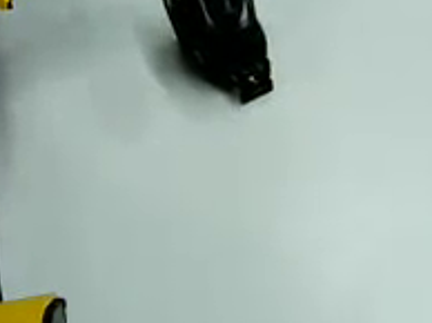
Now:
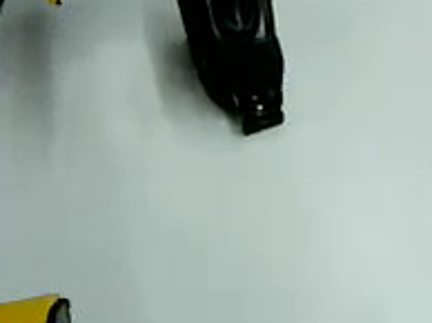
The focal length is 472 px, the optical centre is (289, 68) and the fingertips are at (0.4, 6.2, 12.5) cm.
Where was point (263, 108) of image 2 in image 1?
[255, 78]
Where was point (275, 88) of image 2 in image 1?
[263, 61]
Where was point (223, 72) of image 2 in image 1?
[218, 53]
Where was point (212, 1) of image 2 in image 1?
out of view
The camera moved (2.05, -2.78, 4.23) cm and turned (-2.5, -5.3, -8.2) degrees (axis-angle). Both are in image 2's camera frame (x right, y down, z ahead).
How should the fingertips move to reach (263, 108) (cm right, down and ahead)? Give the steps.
Match in image 1: (255, 78)
Lens distortion: small
Corrected for the turn = (255, 78) rotated by (2.5, 5.3, 8.2) degrees = (299, 56)
Disparity in y = 56 − 108 = -52 px
Pixels from centre = 56 − 68 = -12 px
Depth = (focal length × move down − pixels from centre × move ahead) / disparity = (472 × (-2.78) − (-12) × 4.23) / (-52) = (-1312.16 − (-50.76)) / (-52) = -1261.4 / (-52) = 24.3 cm
Right of the camera = (x − centre x) × depth / focal length = (263 − 289) × 24.3 / 472 = -1.3 cm
Down from the camera = (y − centre y) × depth / focal length = (108 − 68) × 24.3 / 472 = 2.1 cm
From the fingertips = (right, down, depth) − fingertips = (-1.3, 2.1, 24.3) − (0.4, 6.2, 12.5) = (-1.7, -4.1, 11.8) cm
Between the fingers? no
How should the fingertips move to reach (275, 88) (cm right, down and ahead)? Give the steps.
Match in image 1: (263, 61)
Lens distortion: small
Corrected for the turn = (263, 61) rotated by (2.5, 5.3, 8.2) degrees = (309, 40)
Disparity in y = 40 − 88 = -48 px
Pixels from centre = 40 − 68 = -28 px
Depth = (focal length × move down − pixels from centre × move ahead) / disparity = (472 × (-2.78) − (-28) × 4.23) / (-48) = (-1312.16 − (-118.44)) / (-48) = -1193.72 / (-48) = 24.9 cm
Right of the camera = (x − centre x) × depth / focal length = (275 − 289) × 24.9 / 472 = -0.7 cm
Down from the camera = (y − centre y) × depth / focal length = (88 − 68) × 24.9 / 472 = 1.1 cm
From the fingertips = (right, down, depth) − fingertips = (-0.7, 1.1, 24.9) − (0.4, 6.2, 12.5) = (-1.1, -5.1, 12.4) cm
Between the fingers? no
